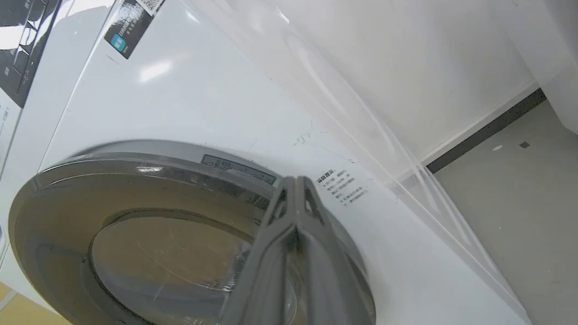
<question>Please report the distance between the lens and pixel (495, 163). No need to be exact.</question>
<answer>About 70 centimetres</answer>
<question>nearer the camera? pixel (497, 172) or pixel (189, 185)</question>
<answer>Pixel (189, 185)</answer>
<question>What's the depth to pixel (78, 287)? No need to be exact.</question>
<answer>About 39 centimetres</answer>
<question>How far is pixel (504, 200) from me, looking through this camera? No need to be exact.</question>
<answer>About 62 centimetres</answer>
